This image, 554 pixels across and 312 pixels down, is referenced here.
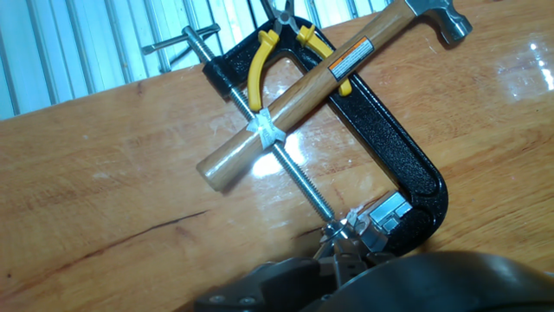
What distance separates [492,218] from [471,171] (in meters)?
0.058

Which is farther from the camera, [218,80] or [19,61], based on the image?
[19,61]

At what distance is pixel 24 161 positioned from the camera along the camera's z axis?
0.451 m

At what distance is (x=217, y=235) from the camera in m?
0.445

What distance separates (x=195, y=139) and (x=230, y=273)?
0.157 m

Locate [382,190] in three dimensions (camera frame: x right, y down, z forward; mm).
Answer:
(114, 37, 447)

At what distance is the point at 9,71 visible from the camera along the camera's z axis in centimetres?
45.9

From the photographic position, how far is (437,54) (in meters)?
0.454

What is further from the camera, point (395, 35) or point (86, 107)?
point (86, 107)

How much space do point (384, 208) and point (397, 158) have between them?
0.210ft

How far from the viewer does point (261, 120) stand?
1.313 ft

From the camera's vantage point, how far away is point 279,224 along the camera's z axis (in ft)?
1.461

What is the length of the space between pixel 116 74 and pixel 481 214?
1.470 feet

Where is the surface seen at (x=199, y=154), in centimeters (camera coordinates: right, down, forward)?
(-9.6, -0.4, 45.0)

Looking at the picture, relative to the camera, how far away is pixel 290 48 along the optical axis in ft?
1.441

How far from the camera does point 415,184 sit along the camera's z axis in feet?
1.412

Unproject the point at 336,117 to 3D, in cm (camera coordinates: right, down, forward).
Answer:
(6.2, -4.7, 45.2)

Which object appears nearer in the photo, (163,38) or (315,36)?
(315,36)

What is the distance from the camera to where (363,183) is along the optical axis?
44.8 cm

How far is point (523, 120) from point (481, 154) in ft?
0.204

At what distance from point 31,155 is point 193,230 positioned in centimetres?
20.6
